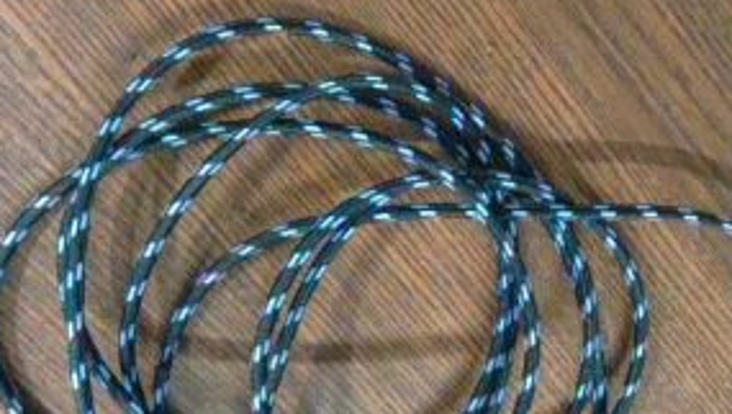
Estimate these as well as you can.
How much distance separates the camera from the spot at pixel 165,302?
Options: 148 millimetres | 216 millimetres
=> 216 millimetres
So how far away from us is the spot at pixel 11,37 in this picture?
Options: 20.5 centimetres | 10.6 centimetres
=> 20.5 centimetres
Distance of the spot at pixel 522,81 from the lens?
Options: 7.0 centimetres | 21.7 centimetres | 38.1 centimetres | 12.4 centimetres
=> 21.7 centimetres
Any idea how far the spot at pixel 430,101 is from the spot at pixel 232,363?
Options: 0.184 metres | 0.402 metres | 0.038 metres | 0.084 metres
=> 0.084 metres
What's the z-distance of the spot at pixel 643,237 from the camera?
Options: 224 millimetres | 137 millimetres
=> 224 millimetres
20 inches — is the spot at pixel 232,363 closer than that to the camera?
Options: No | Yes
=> Yes
